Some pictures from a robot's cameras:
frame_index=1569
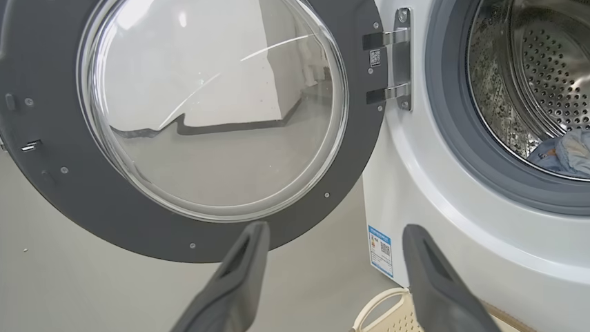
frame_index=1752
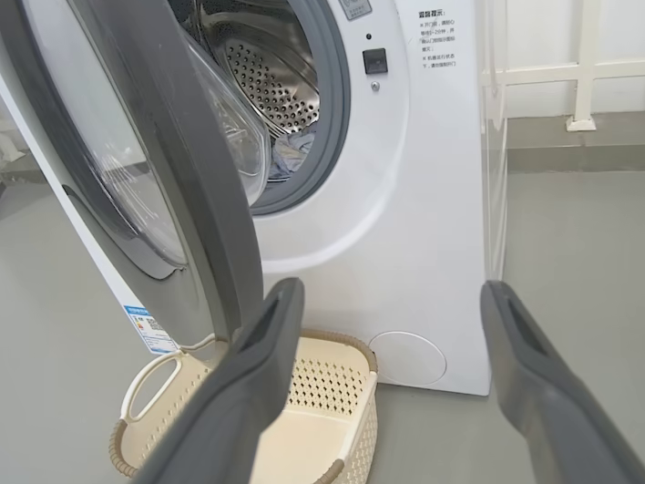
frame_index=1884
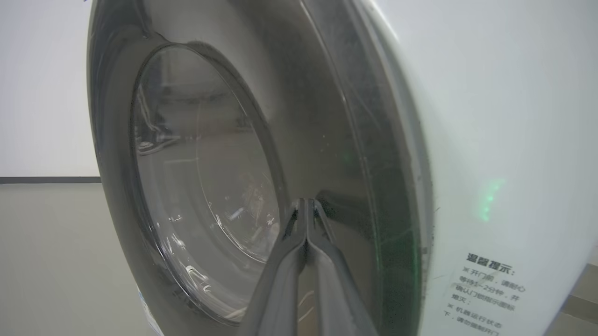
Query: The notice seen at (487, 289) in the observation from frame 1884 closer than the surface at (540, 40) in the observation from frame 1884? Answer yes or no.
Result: no
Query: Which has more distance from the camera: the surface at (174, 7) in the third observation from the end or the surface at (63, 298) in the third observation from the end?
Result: surface at (63, 298) in the third observation from the end
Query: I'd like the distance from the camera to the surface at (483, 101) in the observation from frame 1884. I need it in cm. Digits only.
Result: 9.6
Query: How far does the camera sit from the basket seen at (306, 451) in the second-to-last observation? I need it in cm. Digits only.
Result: 57.6
